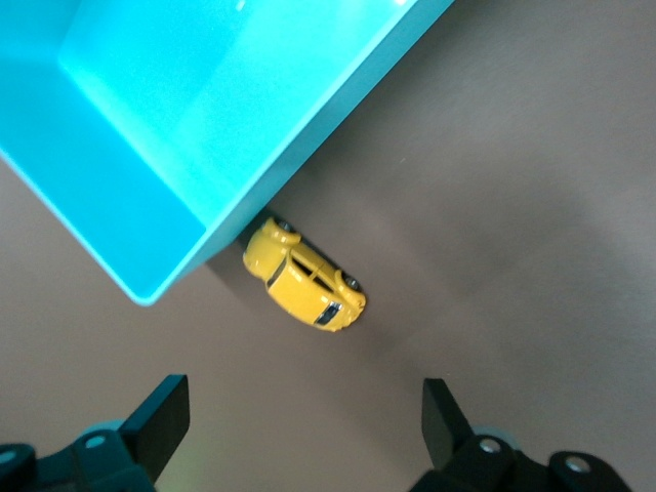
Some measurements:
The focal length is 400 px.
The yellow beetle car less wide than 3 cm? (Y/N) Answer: N
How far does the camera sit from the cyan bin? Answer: 32.5 cm
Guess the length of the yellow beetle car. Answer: 10.5 cm
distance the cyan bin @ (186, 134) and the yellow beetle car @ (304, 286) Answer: 16.0 cm
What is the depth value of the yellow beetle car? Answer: 29.9 cm
